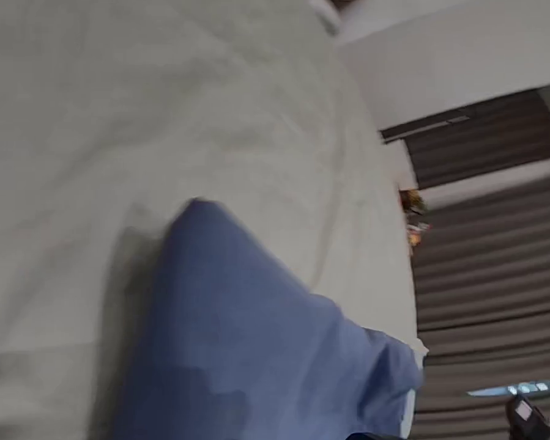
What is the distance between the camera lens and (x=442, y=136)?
3.673 m

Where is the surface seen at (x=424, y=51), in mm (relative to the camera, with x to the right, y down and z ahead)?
(960, -997, 1886)

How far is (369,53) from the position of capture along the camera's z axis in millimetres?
1930

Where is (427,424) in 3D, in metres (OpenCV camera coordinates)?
(1.480, 1.652, 2.603)

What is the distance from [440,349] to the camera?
2.866 metres

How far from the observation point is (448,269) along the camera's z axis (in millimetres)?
3166

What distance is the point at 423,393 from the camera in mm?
2756

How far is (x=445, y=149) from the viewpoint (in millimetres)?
3604

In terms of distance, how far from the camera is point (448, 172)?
11.495ft

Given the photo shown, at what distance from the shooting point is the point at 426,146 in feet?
12.251

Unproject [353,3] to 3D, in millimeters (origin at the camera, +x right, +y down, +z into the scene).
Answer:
(595, -1350, 1972)

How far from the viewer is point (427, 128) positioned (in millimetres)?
3779

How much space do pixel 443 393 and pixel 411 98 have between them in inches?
92.10
